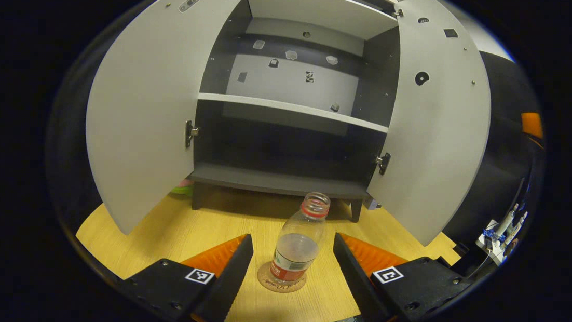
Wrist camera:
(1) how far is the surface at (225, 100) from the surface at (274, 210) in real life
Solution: 334mm.
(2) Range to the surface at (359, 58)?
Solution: 509mm.
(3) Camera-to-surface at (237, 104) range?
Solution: 521mm.
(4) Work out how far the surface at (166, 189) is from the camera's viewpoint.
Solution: 225mm.
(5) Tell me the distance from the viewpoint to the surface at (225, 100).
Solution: 291mm.
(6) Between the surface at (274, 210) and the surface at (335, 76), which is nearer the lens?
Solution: The surface at (274, 210).
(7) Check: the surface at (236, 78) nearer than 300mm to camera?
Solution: Nope.
